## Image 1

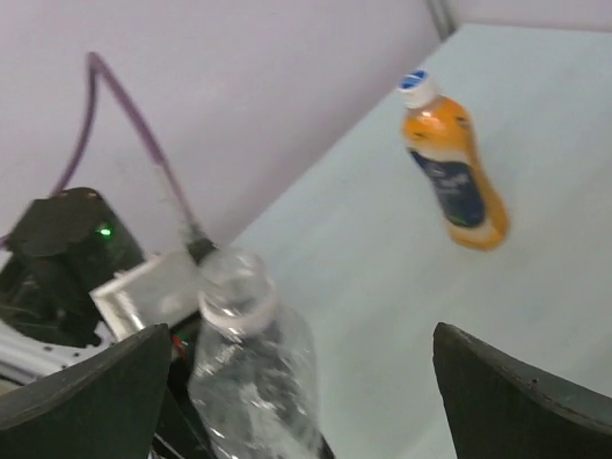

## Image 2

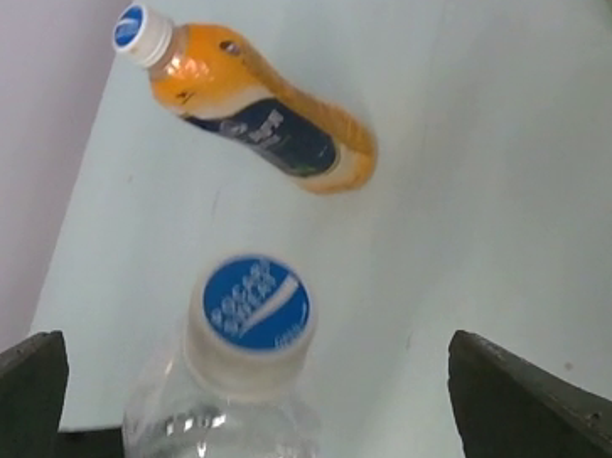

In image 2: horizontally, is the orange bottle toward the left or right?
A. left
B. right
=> A
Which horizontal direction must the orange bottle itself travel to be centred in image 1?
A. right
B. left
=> B
